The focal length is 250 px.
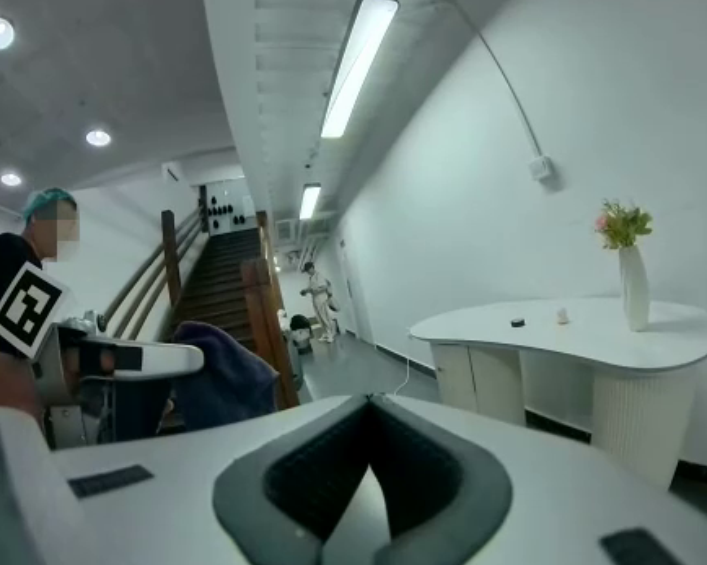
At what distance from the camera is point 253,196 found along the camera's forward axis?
2760 millimetres

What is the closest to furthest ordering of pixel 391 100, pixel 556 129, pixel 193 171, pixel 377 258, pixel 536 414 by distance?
pixel 556 129 < pixel 536 414 < pixel 391 100 < pixel 377 258 < pixel 193 171

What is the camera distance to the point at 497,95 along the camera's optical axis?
3.026 ft

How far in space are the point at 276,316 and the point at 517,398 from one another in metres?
1.283

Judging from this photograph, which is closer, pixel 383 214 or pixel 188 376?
pixel 188 376

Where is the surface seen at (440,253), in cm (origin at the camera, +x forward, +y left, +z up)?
(170.4, -62.8, 21.1)

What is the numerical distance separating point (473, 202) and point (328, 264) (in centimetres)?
344.4

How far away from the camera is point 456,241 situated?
151.3 centimetres

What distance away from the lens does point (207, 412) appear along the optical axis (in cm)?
20.7

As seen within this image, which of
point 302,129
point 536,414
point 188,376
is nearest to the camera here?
point 188,376

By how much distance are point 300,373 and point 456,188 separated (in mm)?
2467

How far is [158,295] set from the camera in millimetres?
2531

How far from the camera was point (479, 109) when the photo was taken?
3.456 ft

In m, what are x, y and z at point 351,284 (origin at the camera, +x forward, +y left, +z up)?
(3.975, 0.040, -0.027)

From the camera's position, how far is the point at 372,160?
7.800ft

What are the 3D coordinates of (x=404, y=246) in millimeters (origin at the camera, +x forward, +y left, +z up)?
(2163, -460, 322)

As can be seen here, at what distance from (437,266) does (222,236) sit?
13.328 feet

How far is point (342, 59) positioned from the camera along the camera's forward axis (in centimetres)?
103.4

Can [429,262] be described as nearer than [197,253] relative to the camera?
Yes

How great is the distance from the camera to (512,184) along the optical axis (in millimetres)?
1021

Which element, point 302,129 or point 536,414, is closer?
point 536,414

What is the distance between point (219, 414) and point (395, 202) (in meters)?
2.180

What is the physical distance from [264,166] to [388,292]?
1.839m
